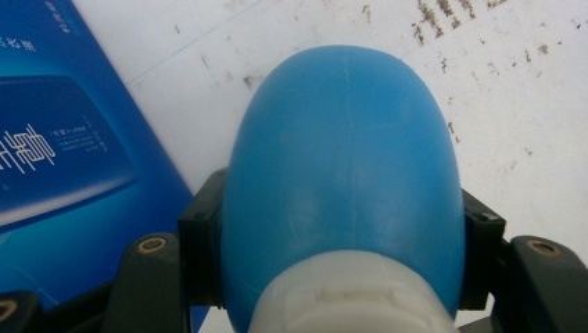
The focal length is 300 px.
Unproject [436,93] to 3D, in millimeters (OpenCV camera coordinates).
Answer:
(97, -50, 205)

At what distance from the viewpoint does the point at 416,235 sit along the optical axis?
67 mm

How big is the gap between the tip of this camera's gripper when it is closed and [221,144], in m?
0.128

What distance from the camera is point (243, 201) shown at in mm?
73

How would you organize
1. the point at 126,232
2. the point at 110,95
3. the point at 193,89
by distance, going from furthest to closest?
the point at 193,89 → the point at 110,95 → the point at 126,232

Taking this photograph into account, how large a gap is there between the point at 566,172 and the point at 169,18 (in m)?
0.299

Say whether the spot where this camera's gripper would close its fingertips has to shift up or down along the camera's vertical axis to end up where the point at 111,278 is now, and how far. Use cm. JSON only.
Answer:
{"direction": "down", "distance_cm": 4.3}

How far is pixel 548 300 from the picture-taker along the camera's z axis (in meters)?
0.053

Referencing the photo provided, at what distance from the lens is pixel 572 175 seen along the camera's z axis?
215mm

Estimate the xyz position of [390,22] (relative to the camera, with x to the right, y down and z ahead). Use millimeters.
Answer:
(63, -94, 196)

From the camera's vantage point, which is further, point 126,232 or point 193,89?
point 193,89

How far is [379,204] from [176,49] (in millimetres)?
194

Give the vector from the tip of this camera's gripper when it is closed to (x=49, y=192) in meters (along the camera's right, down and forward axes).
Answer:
(-0.112, 0.003, 0.011)

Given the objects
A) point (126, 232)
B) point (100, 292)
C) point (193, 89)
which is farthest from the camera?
point (193, 89)

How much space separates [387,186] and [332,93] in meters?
0.027

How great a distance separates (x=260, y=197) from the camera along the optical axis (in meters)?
0.071

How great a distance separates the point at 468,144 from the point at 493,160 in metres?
0.022

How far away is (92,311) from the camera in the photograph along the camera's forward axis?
65 millimetres

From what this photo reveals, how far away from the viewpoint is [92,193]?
145mm

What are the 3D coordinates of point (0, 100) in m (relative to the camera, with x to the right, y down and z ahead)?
(-0.122, -0.027, 0.124)

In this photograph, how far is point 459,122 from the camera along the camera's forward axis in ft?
0.689

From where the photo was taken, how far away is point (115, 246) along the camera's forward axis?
144 mm

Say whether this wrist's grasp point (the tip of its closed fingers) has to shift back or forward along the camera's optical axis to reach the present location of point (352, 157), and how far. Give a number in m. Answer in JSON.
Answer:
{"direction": "back", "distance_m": 0.044}

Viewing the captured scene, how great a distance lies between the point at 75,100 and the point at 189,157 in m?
0.080

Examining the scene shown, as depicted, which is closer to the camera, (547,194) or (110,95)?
(110,95)

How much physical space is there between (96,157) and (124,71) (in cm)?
8.5
